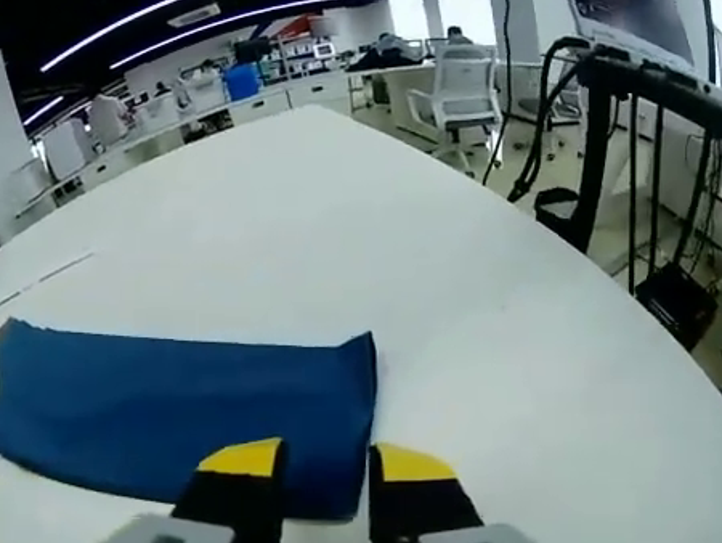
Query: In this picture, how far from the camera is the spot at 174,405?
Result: 163 millimetres.
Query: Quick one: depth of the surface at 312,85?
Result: 1984 millimetres.
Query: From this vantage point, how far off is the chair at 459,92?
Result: 1950 millimetres.
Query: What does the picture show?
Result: A gripper with yellow-tipped black fingers is over a piece of blue fabric on a white table, with an office in the background.
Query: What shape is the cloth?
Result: Roughly rectangular
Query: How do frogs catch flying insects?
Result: Many frogs catch them by flicking out a sticky tongue.
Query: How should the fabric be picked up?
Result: Pinch an edge and lift gently
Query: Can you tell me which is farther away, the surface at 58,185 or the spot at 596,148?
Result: The surface at 58,185.
